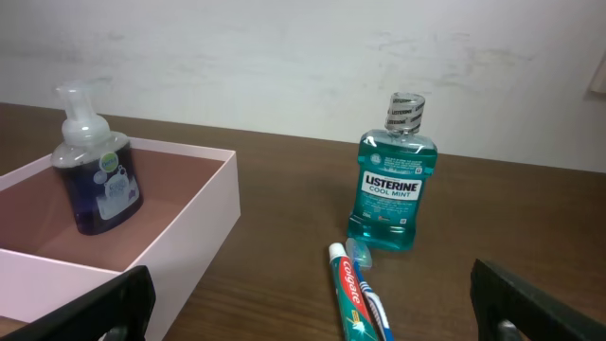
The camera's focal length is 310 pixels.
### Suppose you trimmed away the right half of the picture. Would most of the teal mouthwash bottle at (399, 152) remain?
no

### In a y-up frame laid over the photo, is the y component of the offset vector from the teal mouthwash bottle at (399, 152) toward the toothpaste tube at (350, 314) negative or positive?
negative

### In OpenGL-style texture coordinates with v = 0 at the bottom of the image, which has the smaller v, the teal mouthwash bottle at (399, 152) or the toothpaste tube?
the toothpaste tube

